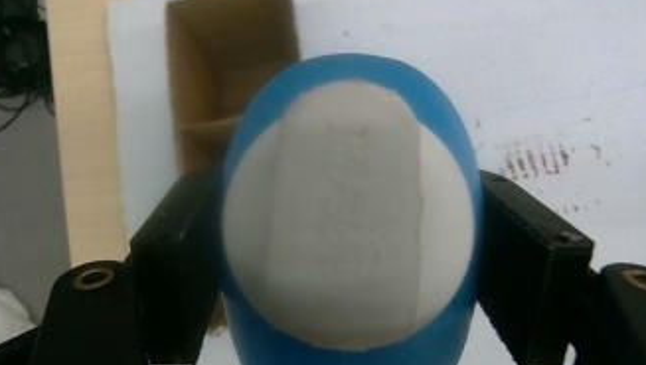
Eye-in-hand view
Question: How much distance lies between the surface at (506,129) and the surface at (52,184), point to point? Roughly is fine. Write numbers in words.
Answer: One thousand two hundred sixteen millimetres

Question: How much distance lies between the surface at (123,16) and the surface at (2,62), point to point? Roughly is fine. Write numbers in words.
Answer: Nine hundred forty-eight millimetres

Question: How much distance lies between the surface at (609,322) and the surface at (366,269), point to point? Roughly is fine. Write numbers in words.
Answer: Thirty-eight millimetres

